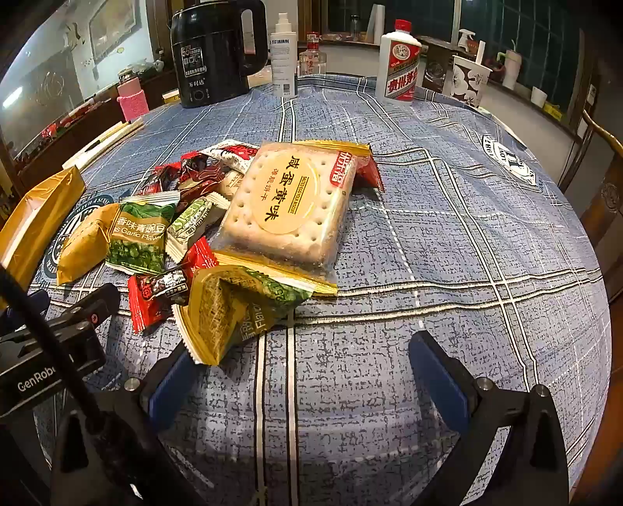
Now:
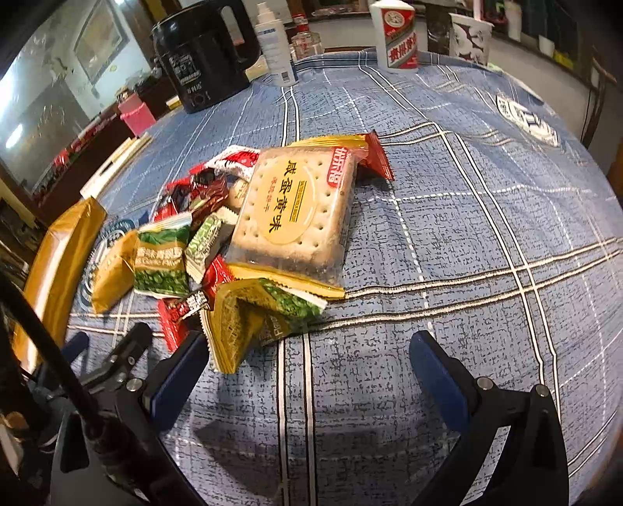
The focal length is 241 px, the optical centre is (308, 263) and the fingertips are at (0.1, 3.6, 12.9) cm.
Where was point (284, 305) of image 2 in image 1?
[271, 288]
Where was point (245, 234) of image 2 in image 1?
[237, 220]
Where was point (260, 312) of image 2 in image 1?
[244, 298]
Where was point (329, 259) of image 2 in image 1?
[326, 254]
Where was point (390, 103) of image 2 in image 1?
[384, 127]
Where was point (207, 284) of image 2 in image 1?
[187, 263]
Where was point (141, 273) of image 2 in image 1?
[117, 243]
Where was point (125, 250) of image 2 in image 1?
[103, 220]
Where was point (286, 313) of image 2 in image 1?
[273, 296]
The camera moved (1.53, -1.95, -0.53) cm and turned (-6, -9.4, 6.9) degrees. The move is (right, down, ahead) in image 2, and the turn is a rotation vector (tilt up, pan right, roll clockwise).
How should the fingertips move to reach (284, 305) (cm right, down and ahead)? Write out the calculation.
Match in image 1: (271, 288)
Lens distortion: small
Without the rotation = (271, 288) rotated by (6, 9.4, -6.9) degrees = (313, 264)
Parallax in y = 264 - 305 = -41 px
Pixels from centre = 264 - 263 = 1 px
Depth = (focal length * move down - pixels from centre * move ahead) / parallax = (241 * (-1.95) - 1 * (-0.53)) / (-41) = (-469.95 - (-0.53)) / (-41) = -469.42 / (-41) = 11.4 cm
Right of the camera = (x - centre x) * depth / focal length = (284 - 308) * 11.4 / 241 = -1.1 cm
Down from the camera = (y - centre y) * depth / focal length = (305 - 263) * 11.4 / 241 = 2.0 cm
From the fingertips = (right, down, depth) - fingertips = (-1.1, 2.0, 11.4) - (0.1, 3.6, 12.9) = (-1.2, -1.6, -1.5) cm
Would the fingertips close on that exact spot? no
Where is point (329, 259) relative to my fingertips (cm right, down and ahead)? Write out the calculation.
Match in image 1: (326, 254)
Lens distortion: small
Without the rotation = (326, 254) rotated by (6, 9.4, -6.9) degrees = (364, 223)
Parallax in y = 223 - 259 = -36 px
Pixels from centre = 223 - 263 = -40 px
Depth = (focal length * move down - pixels from centre * move ahead) / parallax = (241 * (-1.95) - (-40) * (-0.53)) / (-36) = (-469.95 - 21.2) / (-36) = -491.15 / (-36) = 13.6 cm
Right of the camera = (x - centre x) * depth / focal length = (329 - 308) * 13.6 / 241 = 1.2 cm
Down from the camera = (y - centre y) * depth / focal length = (259 - 263) * 13.6 / 241 = -0.2 cm
From the fingertips = (right, down, depth) - fingertips = (1.2, -0.2, 13.6) - (0.1, 3.6, 12.9) = (1.1, -3.8, 0.7) cm
Would the fingertips close on that exact spot? no
